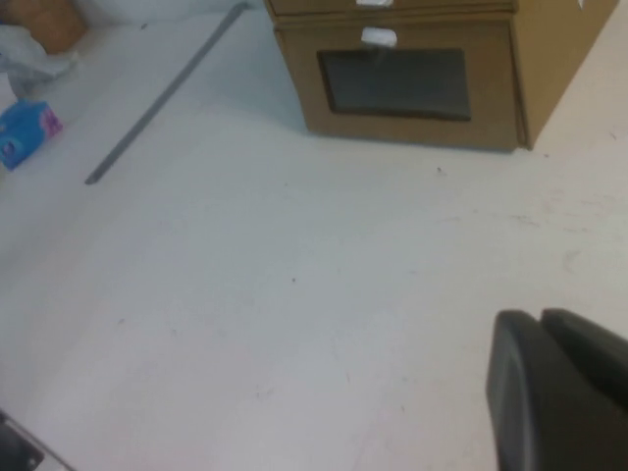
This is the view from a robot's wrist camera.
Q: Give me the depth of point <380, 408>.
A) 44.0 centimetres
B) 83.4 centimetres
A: A
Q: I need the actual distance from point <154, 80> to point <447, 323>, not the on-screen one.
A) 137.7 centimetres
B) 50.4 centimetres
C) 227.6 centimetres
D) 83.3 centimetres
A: D
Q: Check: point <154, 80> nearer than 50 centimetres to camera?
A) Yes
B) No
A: B
